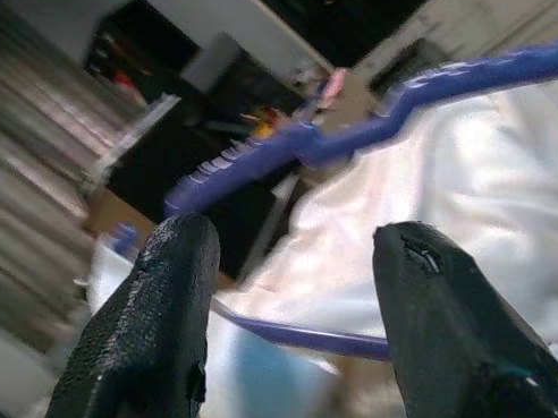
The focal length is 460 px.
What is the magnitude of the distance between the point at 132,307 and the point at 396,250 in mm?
49

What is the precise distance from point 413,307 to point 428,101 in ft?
0.21

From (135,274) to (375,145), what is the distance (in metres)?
0.09

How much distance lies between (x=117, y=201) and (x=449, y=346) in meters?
0.88

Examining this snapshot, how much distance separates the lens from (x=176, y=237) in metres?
0.08

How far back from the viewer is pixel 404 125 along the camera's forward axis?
0.423 feet

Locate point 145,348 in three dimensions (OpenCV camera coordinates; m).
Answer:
(-0.018, 0.018, 0.060)

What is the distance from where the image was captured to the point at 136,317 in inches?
2.49

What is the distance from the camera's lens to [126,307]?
0.213 feet

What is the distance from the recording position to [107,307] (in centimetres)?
6.7

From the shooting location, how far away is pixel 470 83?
0.11 m

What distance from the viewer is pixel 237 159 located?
0.14 meters

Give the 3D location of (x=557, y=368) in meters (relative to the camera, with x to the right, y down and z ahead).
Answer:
(0.038, 0.022, 0.065)

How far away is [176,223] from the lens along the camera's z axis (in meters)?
0.09

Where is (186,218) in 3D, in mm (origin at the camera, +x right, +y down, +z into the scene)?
(-20, 2, 95)

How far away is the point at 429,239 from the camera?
8.6 centimetres
